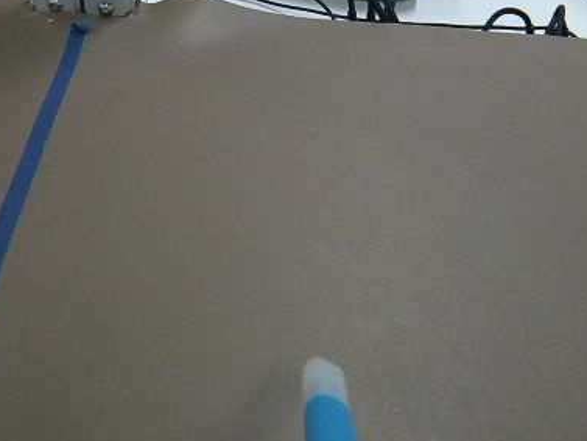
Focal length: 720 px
1. what depth is the spot at pixel x=352, y=218 at
Measure in inches.
Looks like 14.4 inches.
2. what depth is the spot at pixel x=274, y=131 at
Measure in inches.
Looks like 16.2 inches.
3. what depth is the spot at pixel x=379, y=318 at
Measure in inches.
Looks like 12.7 inches.
4. what depth is the spot at pixel x=193, y=424 at
Measure in inches.
Looks like 10.9 inches.
5. what depth is the spot at pixel x=298, y=179 at
Measure in inches.
Looks like 15.1 inches.
6. what depth is the spot at pixel x=181, y=405 at
Measure in inches.
Looks like 11.1 inches.
